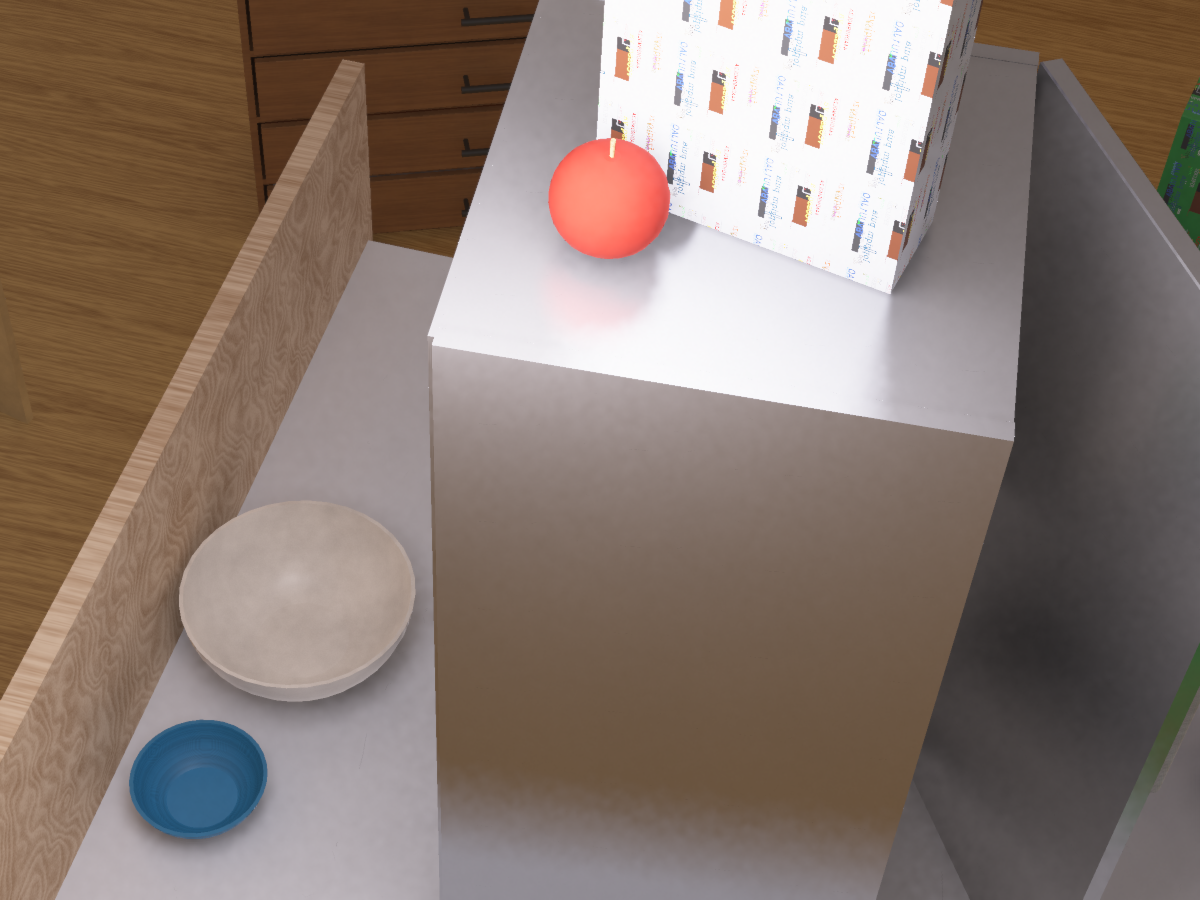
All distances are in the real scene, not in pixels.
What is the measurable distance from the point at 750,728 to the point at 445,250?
2163 millimetres

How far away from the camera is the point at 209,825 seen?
1.532 meters

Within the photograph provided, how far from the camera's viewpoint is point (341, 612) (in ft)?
5.460

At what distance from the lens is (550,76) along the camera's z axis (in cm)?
113.1

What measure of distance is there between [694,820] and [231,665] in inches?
19.28

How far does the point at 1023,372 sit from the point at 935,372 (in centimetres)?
28.0

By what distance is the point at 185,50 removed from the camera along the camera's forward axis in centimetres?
356.3

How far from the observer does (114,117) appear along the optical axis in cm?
343.9

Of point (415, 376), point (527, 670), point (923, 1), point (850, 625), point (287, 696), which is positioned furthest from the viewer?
point (415, 376)

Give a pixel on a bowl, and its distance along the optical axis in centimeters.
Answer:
(297, 599), 167.1 centimeters

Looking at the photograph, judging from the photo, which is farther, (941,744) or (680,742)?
(941,744)

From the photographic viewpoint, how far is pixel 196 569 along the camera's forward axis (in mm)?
1618

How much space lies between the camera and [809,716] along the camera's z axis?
1165 mm

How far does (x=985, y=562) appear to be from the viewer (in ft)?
4.504

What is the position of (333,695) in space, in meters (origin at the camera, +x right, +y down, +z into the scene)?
(-0.208, 0.192, 1.617)

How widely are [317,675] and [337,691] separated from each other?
2.47 inches

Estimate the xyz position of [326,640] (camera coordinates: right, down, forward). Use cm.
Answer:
(-21.8, 15.2, 164.7)

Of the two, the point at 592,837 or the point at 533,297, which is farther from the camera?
the point at 592,837
